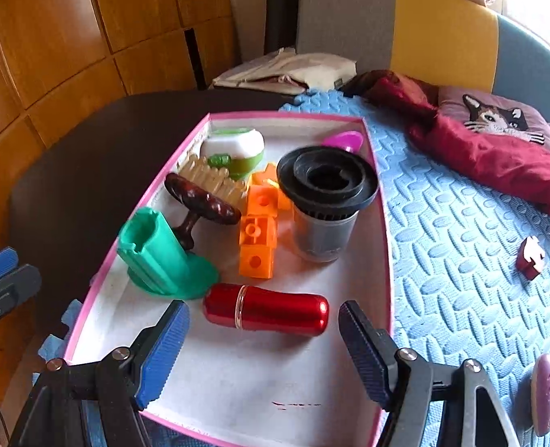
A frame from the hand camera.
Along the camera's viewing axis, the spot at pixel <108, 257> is 15 centimetres out.
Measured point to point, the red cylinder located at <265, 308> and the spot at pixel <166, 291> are 7 centimetres apart.
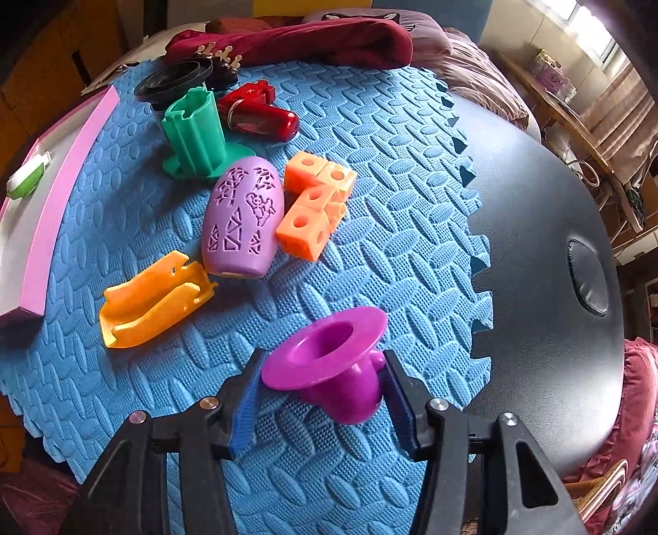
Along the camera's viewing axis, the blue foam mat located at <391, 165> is 17 centimetres out.
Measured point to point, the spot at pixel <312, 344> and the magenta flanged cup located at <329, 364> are 3 centimetres apart.
